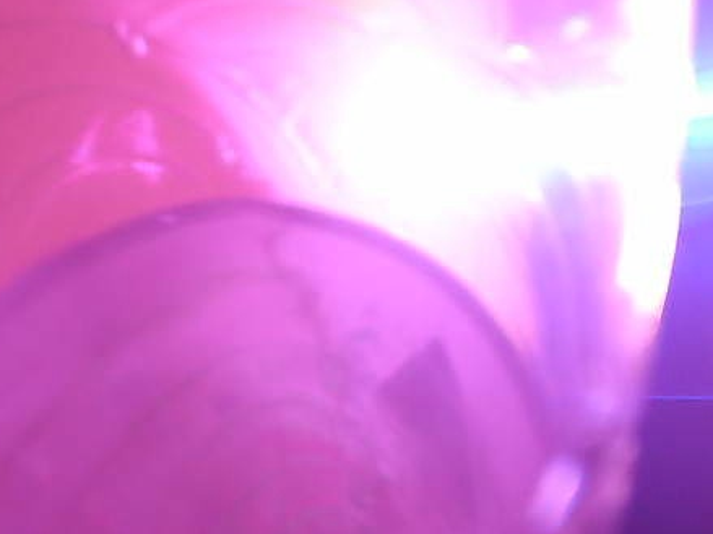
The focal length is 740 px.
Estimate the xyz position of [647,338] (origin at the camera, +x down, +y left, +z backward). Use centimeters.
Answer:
(15.4, -62.7, -160.8)

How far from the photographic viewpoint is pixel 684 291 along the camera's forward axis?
159.6cm

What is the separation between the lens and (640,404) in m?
1.632

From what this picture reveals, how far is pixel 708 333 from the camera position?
1573 mm

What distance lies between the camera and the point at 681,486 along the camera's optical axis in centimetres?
158.3

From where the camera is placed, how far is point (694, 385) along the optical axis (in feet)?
5.190

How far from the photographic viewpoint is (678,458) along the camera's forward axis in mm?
1589

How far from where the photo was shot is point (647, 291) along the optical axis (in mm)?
1598

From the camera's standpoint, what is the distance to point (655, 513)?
1.601 meters

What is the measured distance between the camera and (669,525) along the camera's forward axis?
5.204ft

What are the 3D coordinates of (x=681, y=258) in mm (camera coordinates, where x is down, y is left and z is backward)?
(-17, -696, -1600)
